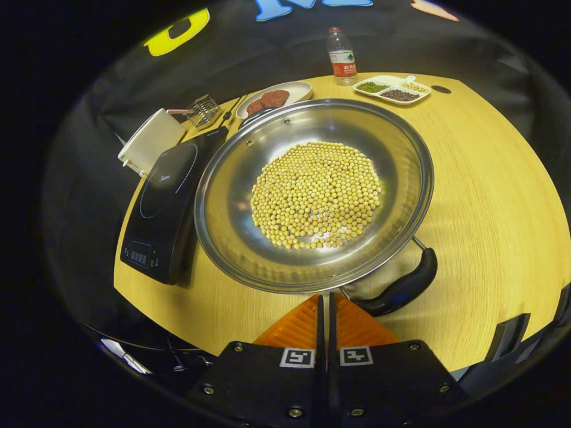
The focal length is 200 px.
- lens-to-surface at (466, 258) distance: 13 centimeters
- closer to viewer the pot at (314, 193) vs the surface at (208, 232): the surface at (208, 232)
- the surface at (432, 314) depth from viewpoint: 12 centimeters
- camera-to-surface at (467, 139) distance: 19 centimeters
- range to the surface at (346, 175): 21 centimeters
- lens-to-surface at (242, 229) distance: 22 centimeters
